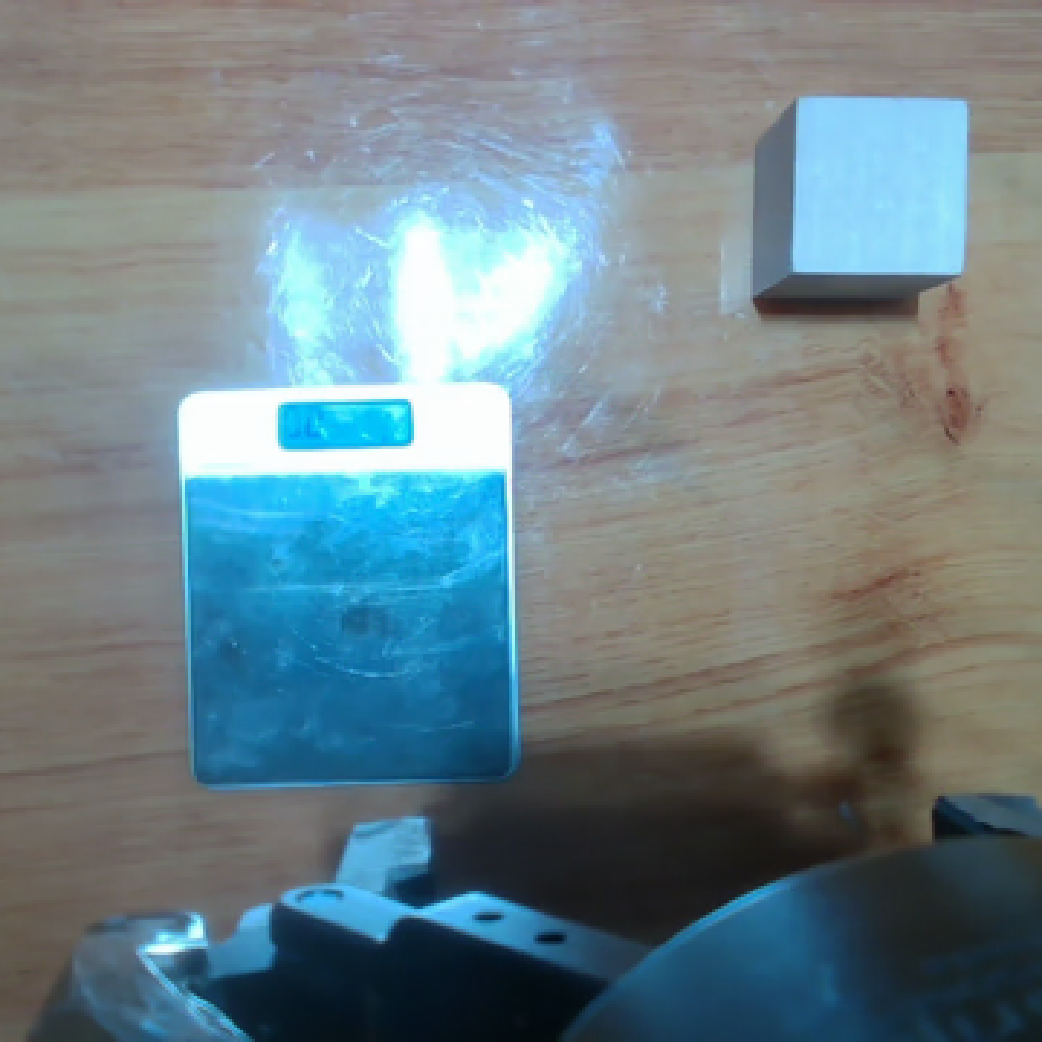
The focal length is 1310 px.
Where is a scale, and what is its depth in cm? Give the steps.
Pixel: (348, 479)
Endpoints: (344, 390), (355, 783)
Apparent size = sqrt((355 - 344)^2 + (783 - 390)^2) = 393 px
True size: about 12.5 cm
Depth = focal length * true size / apparent size = 1310 * 12.5 / 393 = 41.7 cm
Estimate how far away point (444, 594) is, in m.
0.415
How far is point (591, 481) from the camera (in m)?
0.425
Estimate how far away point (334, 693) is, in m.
0.415
